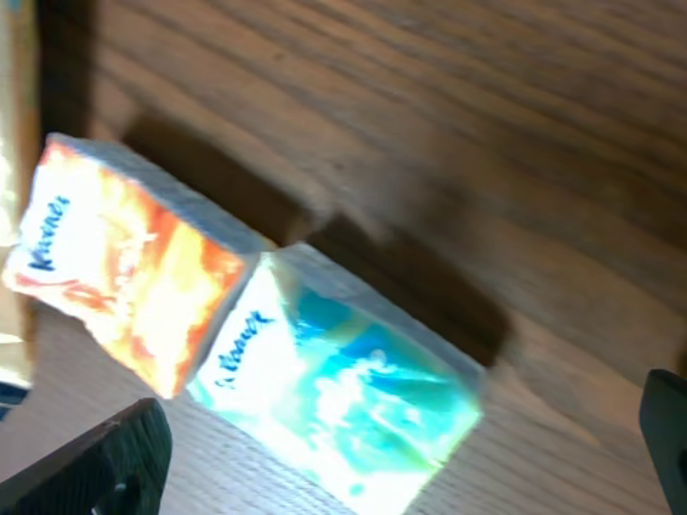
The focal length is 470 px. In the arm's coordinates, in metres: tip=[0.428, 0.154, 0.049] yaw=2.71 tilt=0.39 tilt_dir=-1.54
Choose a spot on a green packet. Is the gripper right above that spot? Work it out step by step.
Green packet: at (328, 374)
Going straight down, the gripper lands at: (408, 379)
Error right in the picture ≈ -0.021 m
Error up in the picture ≈ 0.000 m
Picture right, in the arm's axes = (cos(yaw), sin(yaw)) = (cos(2.71), sin(2.71)) = (-0.908, 0.418)
Picture up, in the arm's axes = (-sin(yaw), cos(yaw)) = (-0.418, -0.908)
Move = error right · picture right + error up · picture up = -0.021 · (-0.908, 0.418) + 0.000 · (-0.418, -0.908) = (0.019, -0.009) m
Target = tip + move = (0.428, 0.154) + (0.019, -0.009) = (0.447, 0.145) m
Length of the move = √(0.019² + (-0.009)²) = 0.021 m
Lined up (within 0.02 m)? 0.021 ≥ 0.02, so no
